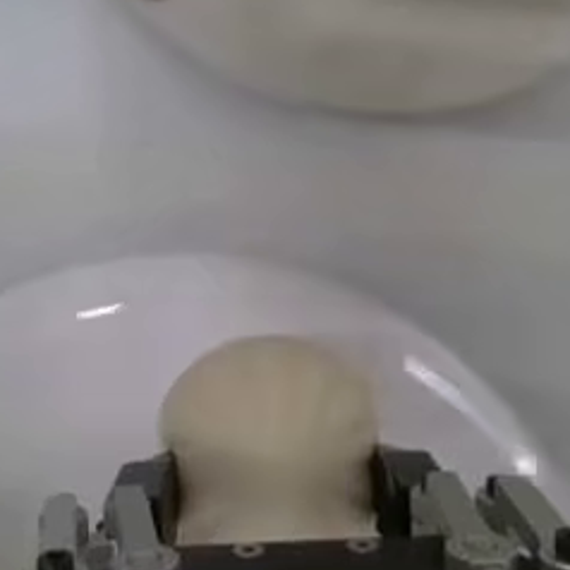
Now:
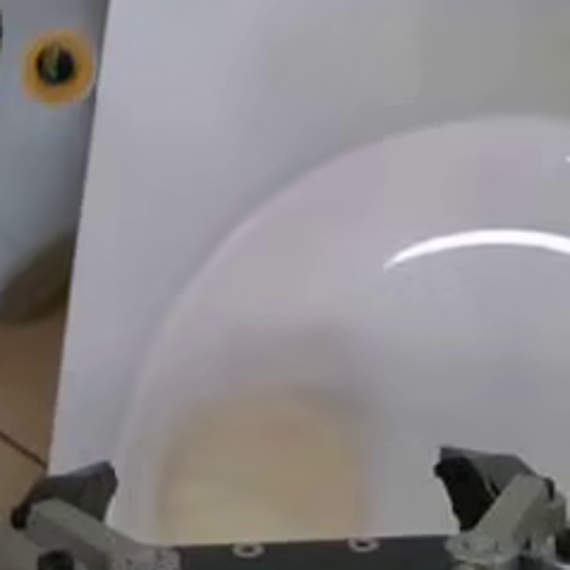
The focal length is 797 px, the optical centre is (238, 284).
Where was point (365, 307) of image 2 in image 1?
[31, 457]
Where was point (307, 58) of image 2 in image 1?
out of view
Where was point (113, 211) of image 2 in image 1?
out of view
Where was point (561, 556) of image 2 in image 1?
on the gripper
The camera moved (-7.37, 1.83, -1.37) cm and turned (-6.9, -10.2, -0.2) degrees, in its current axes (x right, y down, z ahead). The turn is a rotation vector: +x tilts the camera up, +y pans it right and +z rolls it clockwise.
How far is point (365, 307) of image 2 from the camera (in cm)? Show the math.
Same point in image 1: (31, 457)
Lens distortion: small
Without the rotation = (31, 457) rotated by (6.9, 10.2, 0.2) degrees = (179, 354)
Shift in x = 179 − 365 = -186 px
Pixels from centre = 179 − 238 = -59 px
Depth = (focal length × move right − pixels from centre × move ahead) ÷ shift = (797 × (-7.37) − (-59) × (-1.37)) ÷ (-186) = (-5873.89 − 80.83) ÷ (-186) = -5954.72 ÷ (-186) = 32.0 cm
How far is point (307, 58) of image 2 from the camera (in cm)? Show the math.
Same point in image 1: out of view, so can't triangulate
Depth by eye ≈ 34.2 cm
